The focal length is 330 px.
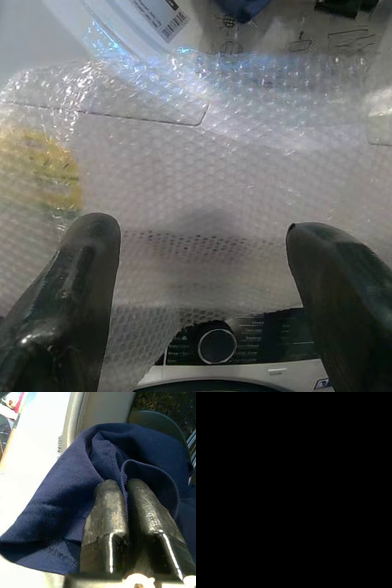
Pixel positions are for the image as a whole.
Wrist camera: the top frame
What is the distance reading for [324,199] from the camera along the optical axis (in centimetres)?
30.3

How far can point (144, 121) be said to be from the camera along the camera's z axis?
244 millimetres

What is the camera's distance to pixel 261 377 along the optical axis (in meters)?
0.469

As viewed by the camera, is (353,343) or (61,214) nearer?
(353,343)

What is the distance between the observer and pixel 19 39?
0.214 meters

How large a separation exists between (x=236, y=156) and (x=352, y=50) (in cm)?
13.0

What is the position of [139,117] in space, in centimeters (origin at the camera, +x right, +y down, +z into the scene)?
(-4.2, -5.8, 24.2)

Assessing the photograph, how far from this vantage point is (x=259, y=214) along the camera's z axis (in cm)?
29.9

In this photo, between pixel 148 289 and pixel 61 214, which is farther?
pixel 148 289

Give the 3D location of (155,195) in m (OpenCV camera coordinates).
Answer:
(-0.034, 0.000, 0.275)

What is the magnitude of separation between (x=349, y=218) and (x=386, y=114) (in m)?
0.097

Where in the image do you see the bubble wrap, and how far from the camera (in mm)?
(238,189), 281 mm

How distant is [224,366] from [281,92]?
352mm

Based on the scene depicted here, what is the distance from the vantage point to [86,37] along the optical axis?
0.221 meters

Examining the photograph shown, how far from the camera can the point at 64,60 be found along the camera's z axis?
0.728 ft

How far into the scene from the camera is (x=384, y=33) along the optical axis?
0.273 metres

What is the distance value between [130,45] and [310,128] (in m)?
0.154

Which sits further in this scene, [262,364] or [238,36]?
[262,364]
